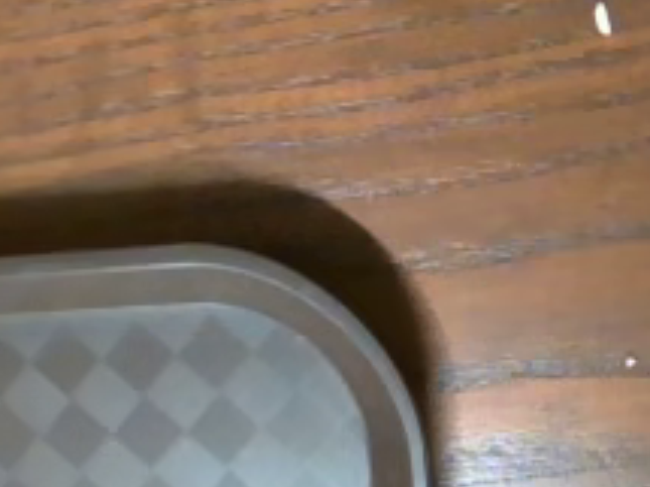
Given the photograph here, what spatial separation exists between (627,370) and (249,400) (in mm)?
81

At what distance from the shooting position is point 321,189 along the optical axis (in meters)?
0.210

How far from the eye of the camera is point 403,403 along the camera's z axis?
0.658ft

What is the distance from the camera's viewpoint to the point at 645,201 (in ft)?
0.648

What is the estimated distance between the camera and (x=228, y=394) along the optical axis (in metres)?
0.216

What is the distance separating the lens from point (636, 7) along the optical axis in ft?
0.634

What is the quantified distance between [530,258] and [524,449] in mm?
41

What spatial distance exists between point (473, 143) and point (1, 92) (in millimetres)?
104

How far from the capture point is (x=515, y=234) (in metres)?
0.203

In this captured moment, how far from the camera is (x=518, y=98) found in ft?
0.655

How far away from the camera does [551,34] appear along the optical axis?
7.75 inches

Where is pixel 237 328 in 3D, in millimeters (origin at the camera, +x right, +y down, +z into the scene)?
(-19, 19, 213)

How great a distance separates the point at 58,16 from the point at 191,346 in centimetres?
7.7

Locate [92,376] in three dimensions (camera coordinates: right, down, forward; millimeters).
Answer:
(-52, 30, 221)

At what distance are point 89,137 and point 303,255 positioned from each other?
5.4 centimetres

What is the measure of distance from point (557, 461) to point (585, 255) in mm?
45

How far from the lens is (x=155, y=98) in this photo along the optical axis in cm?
21.4

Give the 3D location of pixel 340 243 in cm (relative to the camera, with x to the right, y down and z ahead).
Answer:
(0.3, 0.0, 21.0)
